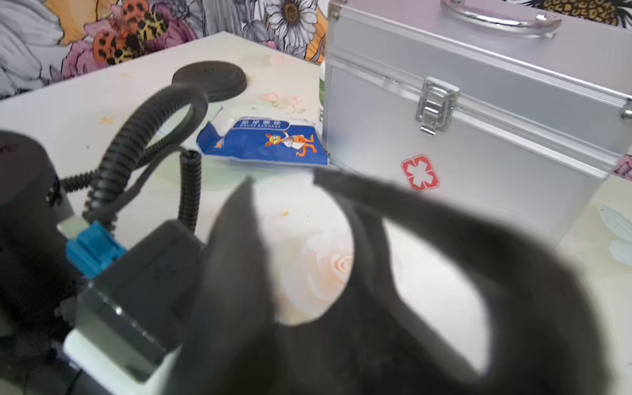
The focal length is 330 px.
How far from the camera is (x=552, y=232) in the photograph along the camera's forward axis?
10.04 inches

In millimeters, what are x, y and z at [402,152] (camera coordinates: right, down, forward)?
(85, -40, 321)

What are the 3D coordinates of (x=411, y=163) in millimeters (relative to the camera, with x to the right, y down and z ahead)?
(93, -30, 318)

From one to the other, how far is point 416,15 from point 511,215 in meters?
0.174

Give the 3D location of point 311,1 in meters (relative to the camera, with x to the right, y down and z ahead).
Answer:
(-0.006, -0.329, 0.600)

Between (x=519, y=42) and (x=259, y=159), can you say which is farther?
(x=259, y=159)

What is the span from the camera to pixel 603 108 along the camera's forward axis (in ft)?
0.653

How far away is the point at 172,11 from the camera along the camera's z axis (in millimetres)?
662

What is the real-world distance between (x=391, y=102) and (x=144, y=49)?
558 mm

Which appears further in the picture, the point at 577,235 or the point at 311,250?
the point at 577,235

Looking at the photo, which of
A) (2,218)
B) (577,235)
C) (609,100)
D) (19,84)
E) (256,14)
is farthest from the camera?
(256,14)

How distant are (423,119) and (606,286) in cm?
21.8

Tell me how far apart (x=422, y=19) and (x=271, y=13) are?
0.487m

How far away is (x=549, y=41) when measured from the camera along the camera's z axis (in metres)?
0.243

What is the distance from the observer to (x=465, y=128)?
265 mm

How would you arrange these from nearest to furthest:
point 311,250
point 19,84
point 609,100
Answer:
point 609,100 < point 311,250 < point 19,84

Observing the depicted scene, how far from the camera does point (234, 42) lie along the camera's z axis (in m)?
0.636

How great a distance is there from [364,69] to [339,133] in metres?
0.078

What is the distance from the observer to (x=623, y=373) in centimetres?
23.5

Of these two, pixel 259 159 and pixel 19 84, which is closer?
pixel 259 159

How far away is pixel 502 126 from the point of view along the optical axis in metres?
0.244

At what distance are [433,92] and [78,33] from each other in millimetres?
591

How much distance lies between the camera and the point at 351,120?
347 mm
